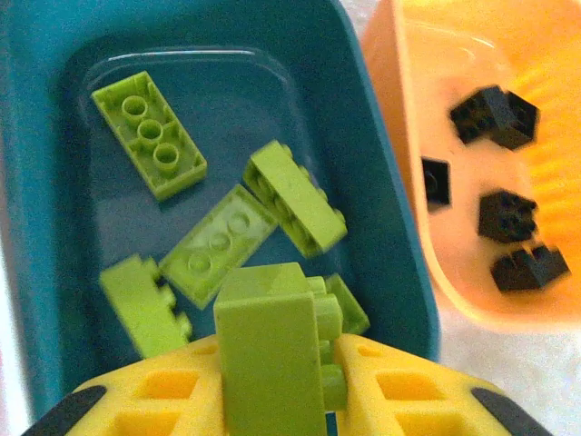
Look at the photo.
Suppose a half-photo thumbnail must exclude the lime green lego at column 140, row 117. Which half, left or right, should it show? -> right
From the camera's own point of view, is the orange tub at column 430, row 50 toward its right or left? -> right
